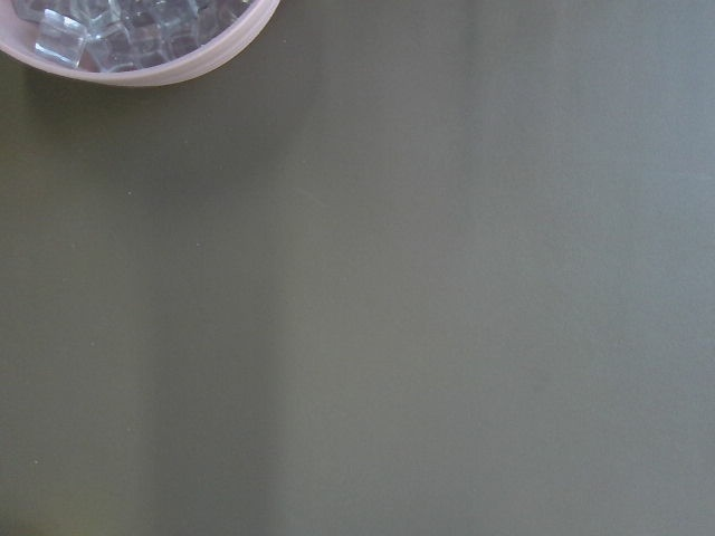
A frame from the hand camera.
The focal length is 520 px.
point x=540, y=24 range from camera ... 34 cm
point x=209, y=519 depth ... 36 cm
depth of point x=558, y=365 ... 35 cm
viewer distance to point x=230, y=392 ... 36 cm
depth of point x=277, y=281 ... 35 cm
